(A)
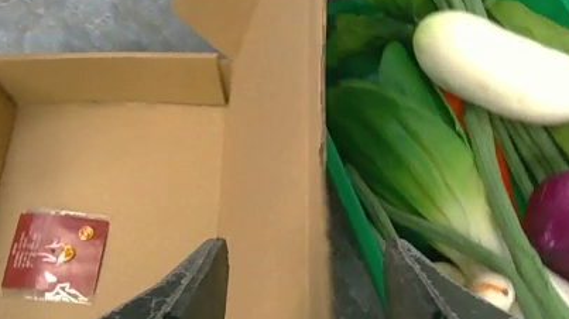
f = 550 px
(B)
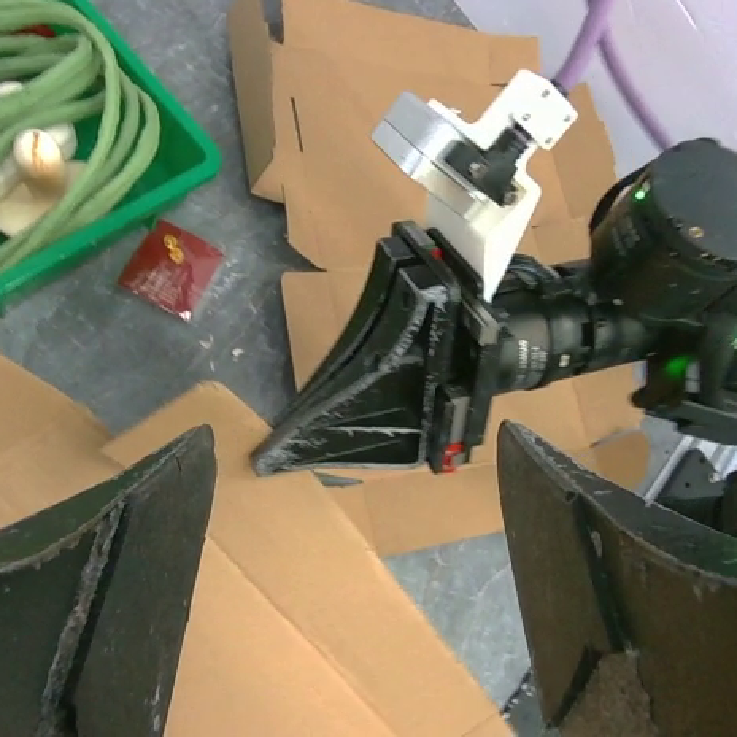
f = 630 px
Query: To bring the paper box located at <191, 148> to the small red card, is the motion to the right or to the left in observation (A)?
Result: left
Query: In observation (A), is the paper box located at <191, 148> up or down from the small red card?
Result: up
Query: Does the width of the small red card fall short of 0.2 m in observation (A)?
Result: yep
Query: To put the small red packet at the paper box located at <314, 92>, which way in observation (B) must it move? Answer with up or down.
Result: up
